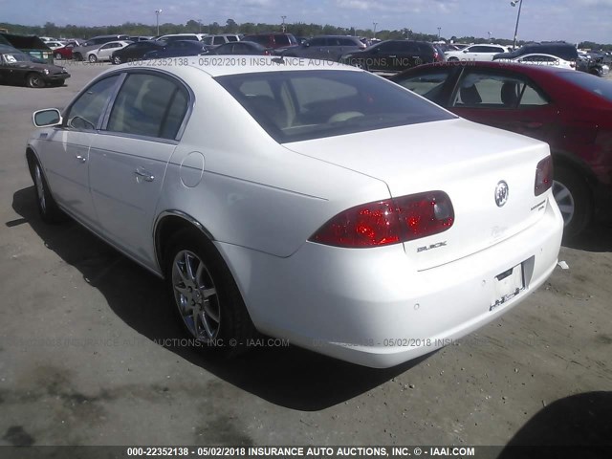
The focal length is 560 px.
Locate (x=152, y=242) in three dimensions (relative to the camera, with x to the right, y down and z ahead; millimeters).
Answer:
(-912, 77, 3346)

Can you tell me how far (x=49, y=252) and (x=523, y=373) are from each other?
377 centimetres

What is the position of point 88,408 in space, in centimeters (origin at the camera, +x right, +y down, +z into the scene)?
(-107, 88, 277)

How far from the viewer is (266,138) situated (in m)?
2.72

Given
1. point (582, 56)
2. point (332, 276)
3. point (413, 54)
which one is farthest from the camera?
point (582, 56)

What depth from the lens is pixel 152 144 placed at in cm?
330

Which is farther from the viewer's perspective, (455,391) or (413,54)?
(413,54)

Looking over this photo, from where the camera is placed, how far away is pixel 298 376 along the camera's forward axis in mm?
3076

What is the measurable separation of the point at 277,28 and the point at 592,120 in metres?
74.8

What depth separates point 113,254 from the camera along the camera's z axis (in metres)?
4.67

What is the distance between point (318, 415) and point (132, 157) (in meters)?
1.87

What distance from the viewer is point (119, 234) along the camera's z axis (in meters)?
3.77

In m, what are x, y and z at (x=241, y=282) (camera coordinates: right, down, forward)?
(-0.31, 0.25, 2.68)

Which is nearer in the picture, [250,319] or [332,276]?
[332,276]

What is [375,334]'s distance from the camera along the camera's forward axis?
7.66 ft

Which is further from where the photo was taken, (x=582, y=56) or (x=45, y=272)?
(x=582, y=56)

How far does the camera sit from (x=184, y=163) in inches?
118

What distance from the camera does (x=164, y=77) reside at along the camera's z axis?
11.3 feet

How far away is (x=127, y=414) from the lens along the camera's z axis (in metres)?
2.73

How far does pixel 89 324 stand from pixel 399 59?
21.1 m

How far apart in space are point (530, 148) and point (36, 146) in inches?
162

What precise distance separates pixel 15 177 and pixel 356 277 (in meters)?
6.22

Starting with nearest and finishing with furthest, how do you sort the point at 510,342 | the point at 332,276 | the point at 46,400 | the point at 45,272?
1. the point at 332,276
2. the point at 46,400
3. the point at 510,342
4. the point at 45,272
